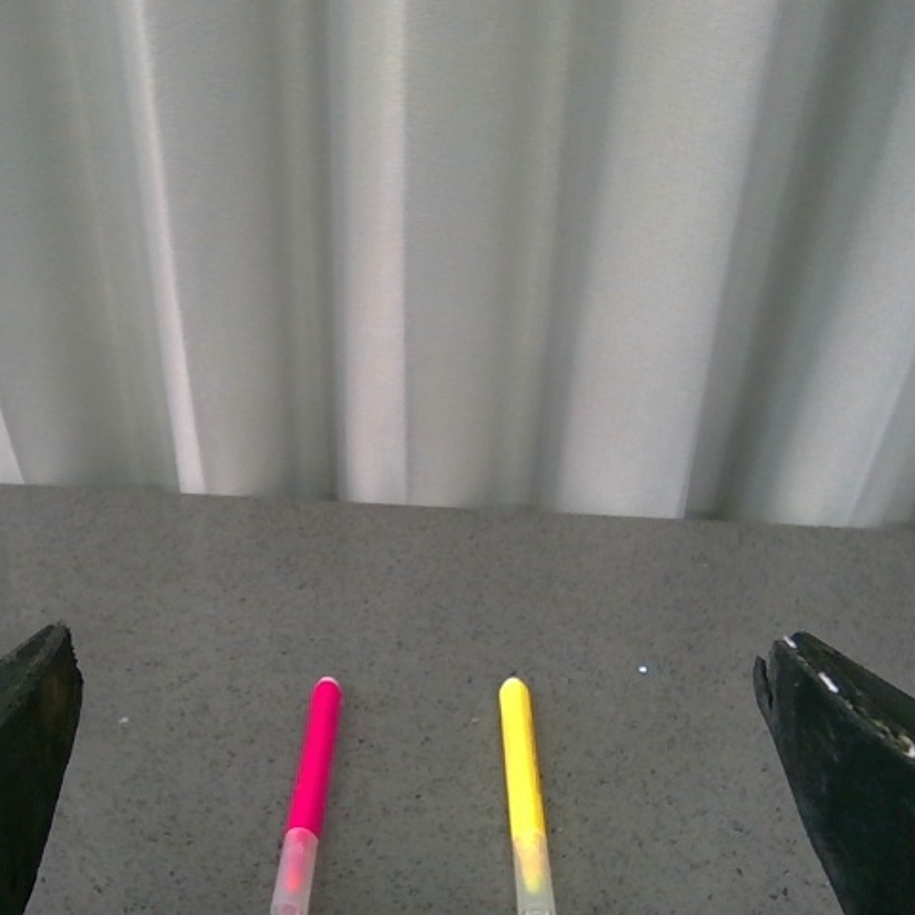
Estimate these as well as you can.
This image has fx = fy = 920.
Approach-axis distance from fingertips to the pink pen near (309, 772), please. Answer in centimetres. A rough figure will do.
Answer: 21 centimetres.
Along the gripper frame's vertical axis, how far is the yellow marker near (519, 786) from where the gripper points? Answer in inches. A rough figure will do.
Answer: Go 10 inches down.
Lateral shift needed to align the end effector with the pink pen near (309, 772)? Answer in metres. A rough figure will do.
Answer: About 0.02 metres to the left, I think.
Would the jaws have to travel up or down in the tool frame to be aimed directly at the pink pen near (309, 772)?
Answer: Shift down.
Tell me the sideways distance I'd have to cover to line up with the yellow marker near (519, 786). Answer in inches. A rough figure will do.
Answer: Just about 3 inches to the right.
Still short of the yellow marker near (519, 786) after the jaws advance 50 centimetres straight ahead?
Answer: No.
